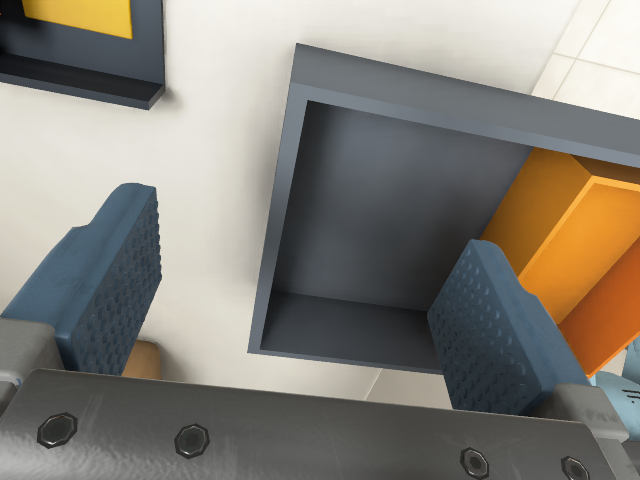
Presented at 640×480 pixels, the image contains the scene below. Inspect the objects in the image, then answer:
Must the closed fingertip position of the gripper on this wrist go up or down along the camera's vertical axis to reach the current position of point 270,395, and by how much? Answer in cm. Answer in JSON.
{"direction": "down", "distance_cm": 1.9}

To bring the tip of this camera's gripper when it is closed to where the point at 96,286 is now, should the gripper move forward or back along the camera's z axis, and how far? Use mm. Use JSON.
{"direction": "back", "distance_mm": 49}

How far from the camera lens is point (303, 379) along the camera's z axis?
0.367 meters

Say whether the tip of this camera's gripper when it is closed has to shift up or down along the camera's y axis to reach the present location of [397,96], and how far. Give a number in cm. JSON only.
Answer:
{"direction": "up", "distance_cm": 6.2}

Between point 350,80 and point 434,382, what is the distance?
1218 millimetres

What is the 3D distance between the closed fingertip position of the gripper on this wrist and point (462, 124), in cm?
8.0

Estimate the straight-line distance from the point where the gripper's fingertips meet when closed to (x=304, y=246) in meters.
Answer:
0.127

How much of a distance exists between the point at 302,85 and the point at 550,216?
0.441 feet

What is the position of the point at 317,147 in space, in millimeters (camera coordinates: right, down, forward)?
(-1, -49, 214)

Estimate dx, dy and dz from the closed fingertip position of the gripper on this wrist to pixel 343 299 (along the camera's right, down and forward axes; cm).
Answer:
(2.0, 3.7, 15.9)

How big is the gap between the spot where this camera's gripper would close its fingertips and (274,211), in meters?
0.054

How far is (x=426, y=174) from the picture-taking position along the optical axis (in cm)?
22.5

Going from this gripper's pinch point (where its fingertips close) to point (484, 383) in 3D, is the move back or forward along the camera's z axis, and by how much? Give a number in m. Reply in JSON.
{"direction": "back", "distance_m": 0.025}

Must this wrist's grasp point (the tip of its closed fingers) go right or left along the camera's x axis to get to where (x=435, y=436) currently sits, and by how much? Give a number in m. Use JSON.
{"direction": "right", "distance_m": 0.022}

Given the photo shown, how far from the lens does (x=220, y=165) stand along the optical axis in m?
0.227

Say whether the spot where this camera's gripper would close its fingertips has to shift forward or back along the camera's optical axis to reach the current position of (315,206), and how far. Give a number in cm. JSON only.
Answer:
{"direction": "forward", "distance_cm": 10.7}

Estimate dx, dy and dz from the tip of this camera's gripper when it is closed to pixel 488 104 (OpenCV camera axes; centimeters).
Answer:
(7.7, -6.5, 4.3)

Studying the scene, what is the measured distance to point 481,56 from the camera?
0.191m

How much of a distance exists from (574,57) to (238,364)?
46.11 inches

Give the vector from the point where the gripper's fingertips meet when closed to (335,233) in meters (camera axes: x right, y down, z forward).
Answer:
(0.013, -0.010, 0.120)
